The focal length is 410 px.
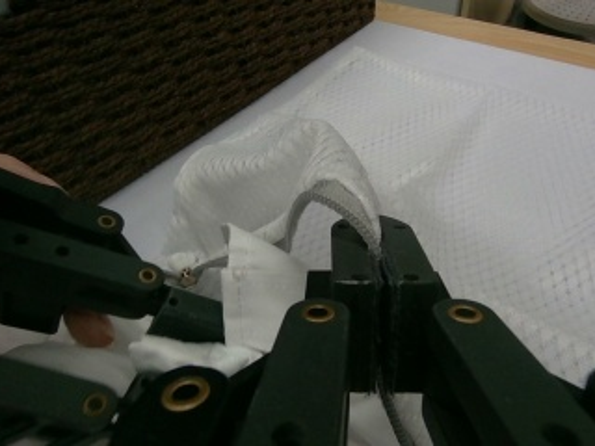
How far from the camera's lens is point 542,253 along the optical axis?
20.4 centimetres

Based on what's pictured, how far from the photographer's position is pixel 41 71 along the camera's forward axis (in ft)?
0.71

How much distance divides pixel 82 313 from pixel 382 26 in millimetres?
385

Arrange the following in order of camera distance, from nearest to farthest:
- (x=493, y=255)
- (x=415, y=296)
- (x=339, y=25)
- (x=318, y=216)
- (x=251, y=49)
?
1. (x=415, y=296)
2. (x=493, y=255)
3. (x=318, y=216)
4. (x=251, y=49)
5. (x=339, y=25)

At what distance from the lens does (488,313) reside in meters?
0.07

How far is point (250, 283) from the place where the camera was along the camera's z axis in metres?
0.11

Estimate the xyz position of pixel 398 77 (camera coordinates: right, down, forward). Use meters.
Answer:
(0.086, -0.124, 0.337)

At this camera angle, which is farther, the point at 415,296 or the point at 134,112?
the point at 134,112

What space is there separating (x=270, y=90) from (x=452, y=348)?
12.35 inches

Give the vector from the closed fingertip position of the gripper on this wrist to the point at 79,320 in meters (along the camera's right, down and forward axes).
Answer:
(-0.091, 0.026, 0.028)

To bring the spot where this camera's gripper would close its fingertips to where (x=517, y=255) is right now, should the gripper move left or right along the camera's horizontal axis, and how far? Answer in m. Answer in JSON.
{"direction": "right", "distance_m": 0.098}

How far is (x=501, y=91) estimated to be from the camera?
1.003 ft

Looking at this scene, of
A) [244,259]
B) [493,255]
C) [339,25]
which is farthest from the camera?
[339,25]

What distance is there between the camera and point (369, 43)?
38.2 centimetres

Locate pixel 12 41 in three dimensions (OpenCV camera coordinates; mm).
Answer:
(-135, -86, 204)

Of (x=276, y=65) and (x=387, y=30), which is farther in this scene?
(x=387, y=30)

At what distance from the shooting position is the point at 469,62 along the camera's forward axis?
342 mm

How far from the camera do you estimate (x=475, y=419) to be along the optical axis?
2.07 inches

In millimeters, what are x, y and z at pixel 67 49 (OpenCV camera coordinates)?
(-119, -91, 221)

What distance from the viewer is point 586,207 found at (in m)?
0.22

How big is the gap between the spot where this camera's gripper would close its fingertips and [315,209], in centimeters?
13.3

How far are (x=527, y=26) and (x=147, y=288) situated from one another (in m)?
1.91

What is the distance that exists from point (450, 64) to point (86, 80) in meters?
0.28

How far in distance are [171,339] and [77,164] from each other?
18.1 centimetres

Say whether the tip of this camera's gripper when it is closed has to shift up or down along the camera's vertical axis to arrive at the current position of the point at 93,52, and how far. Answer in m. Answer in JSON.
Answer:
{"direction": "up", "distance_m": 0.100}

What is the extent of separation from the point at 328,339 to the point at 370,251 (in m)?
0.03

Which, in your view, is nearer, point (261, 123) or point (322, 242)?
point (322, 242)
